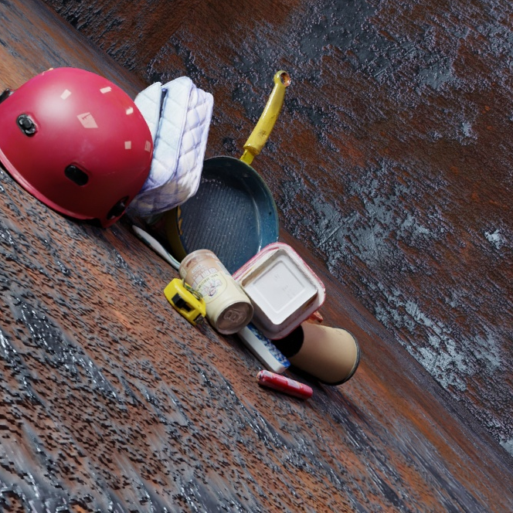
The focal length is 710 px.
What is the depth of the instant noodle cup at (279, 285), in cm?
97.7
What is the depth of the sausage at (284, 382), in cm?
90.2
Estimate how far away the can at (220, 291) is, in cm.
93.3
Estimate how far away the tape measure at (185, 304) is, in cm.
86.2
